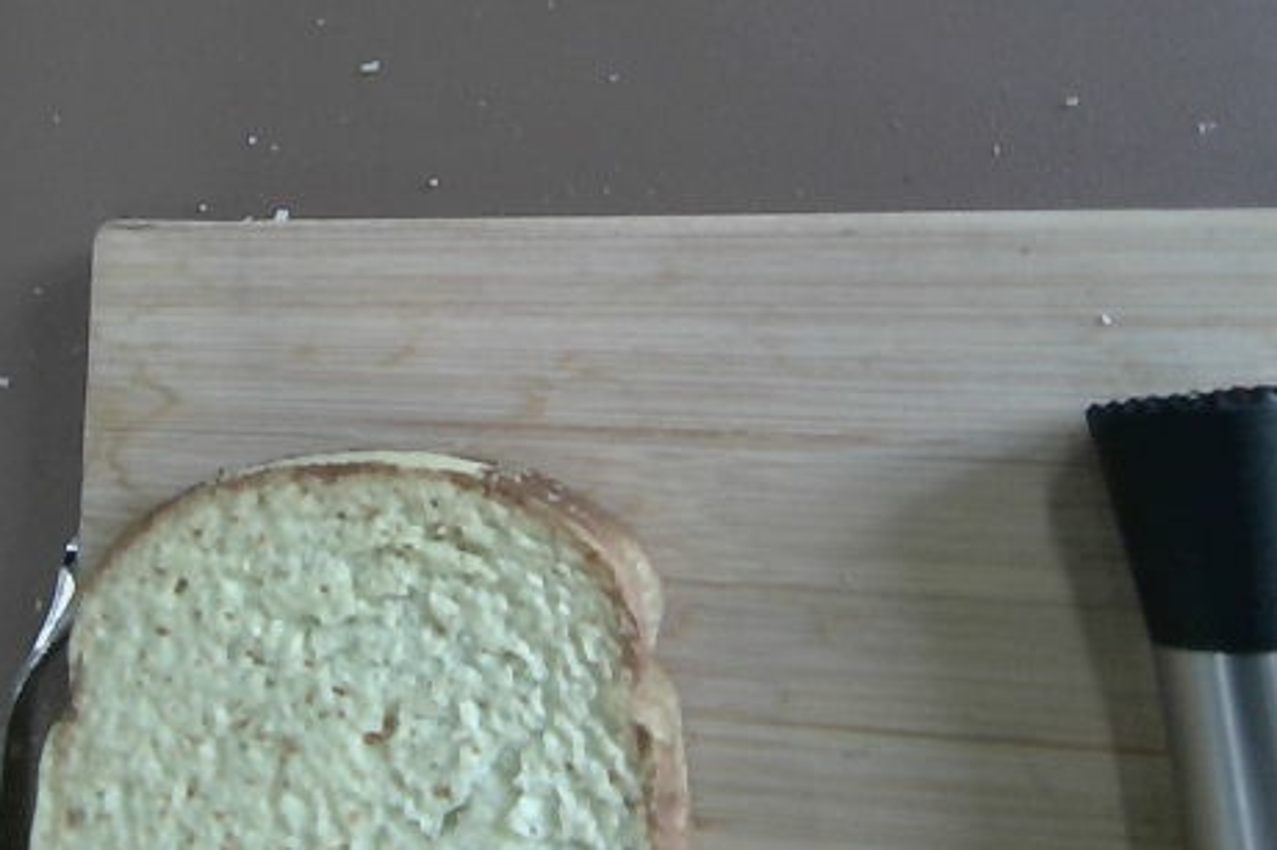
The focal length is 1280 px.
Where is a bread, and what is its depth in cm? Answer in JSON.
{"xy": [375, 712], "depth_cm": 22.3}
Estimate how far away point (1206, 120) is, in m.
0.228
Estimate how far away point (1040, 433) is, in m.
0.223
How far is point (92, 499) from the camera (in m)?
0.259
